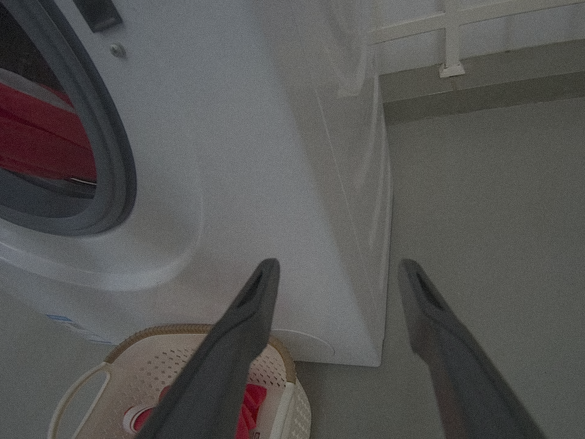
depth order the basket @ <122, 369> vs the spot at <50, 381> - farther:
The spot at <50, 381>
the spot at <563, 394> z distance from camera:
32 centimeters
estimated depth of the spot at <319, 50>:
22 centimeters
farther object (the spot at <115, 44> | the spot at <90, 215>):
The spot at <90, 215>
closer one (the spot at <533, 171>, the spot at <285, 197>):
The spot at <285, 197>
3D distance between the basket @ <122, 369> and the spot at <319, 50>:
49 centimeters
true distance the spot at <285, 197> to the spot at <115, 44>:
14 centimeters
